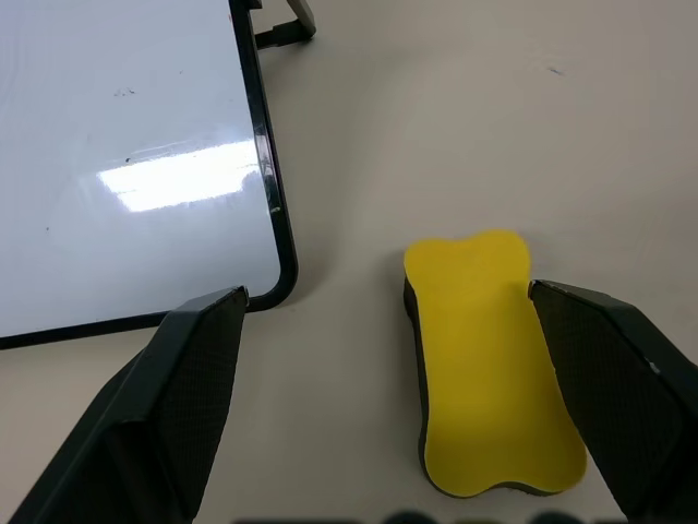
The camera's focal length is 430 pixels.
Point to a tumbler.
No tumbler in view.
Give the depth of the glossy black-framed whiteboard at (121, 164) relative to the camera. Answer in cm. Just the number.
12.2
